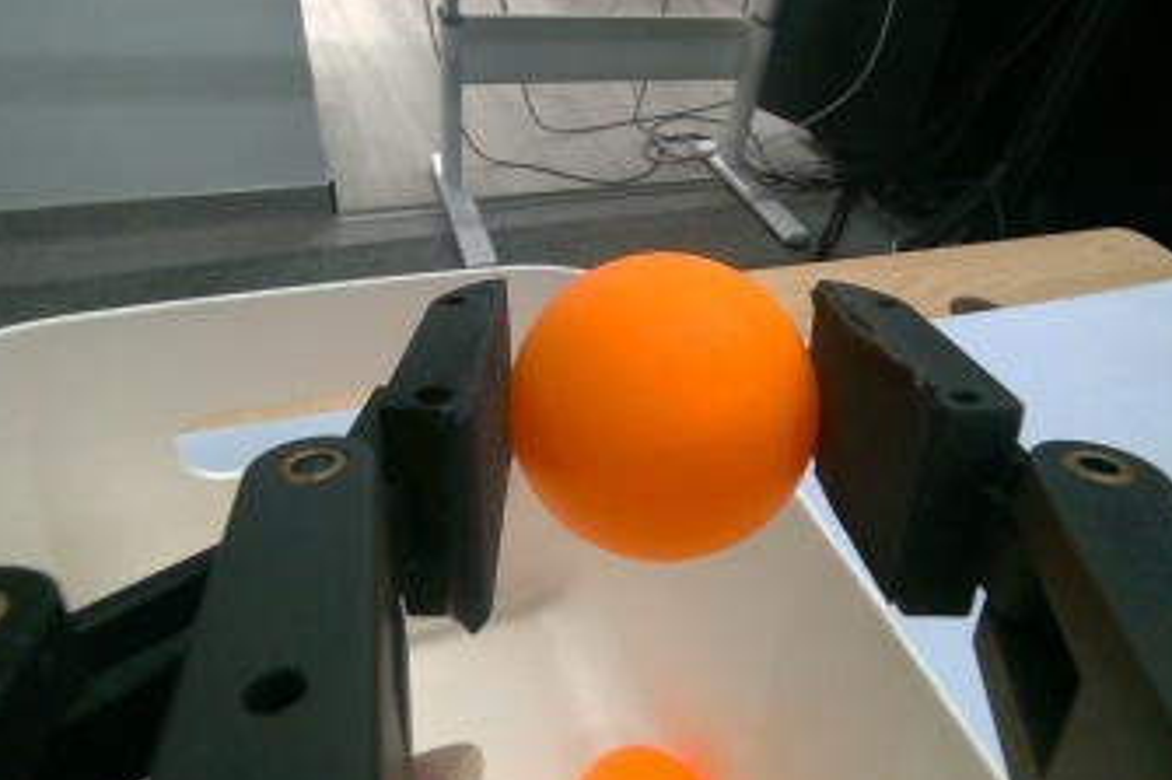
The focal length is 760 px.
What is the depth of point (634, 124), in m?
2.36
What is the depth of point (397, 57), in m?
2.52
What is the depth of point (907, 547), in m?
0.09
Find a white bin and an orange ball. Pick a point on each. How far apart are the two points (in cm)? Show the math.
White bin: at (729, 659), depth: about 20.8 cm
Orange ball: at (659, 383), depth: about 9.5 cm
Gap across the image: about 7.7 cm
Depth gap = 20.8 - 9.5 = 11.3 cm
Total distance = sqrt(gap across the image^2 + depth gap^2) = sqrt(7.7^2 + 11.3^2) = 13.7 cm
